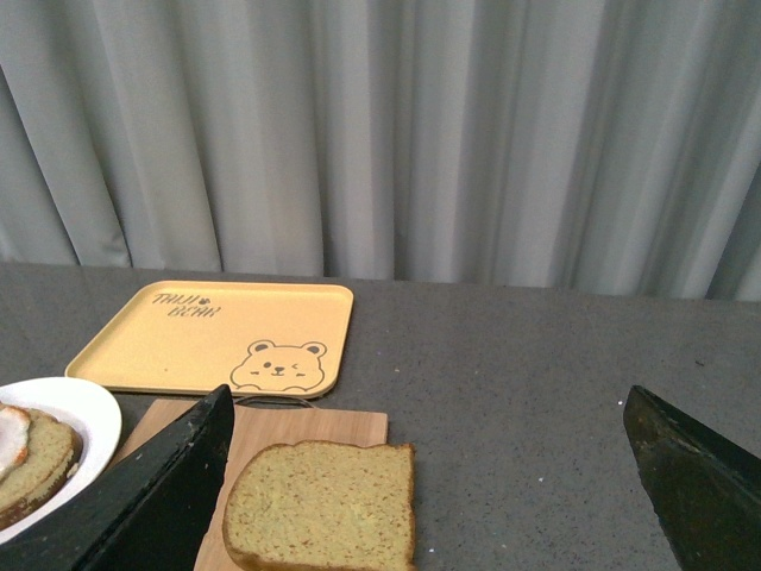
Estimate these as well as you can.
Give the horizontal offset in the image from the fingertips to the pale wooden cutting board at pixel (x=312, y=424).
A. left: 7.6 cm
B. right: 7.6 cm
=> A
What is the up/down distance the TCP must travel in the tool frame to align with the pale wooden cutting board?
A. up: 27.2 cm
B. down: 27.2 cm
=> B
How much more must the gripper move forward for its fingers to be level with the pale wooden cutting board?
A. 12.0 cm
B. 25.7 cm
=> B
